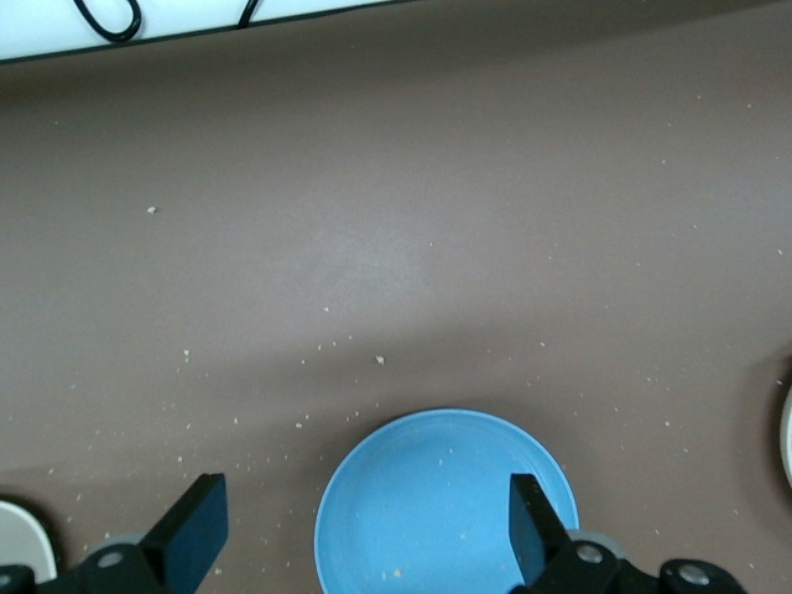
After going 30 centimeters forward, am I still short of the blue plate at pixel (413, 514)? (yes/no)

no

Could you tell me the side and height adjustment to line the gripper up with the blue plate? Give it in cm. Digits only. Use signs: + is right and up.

[2.0, -12.1]

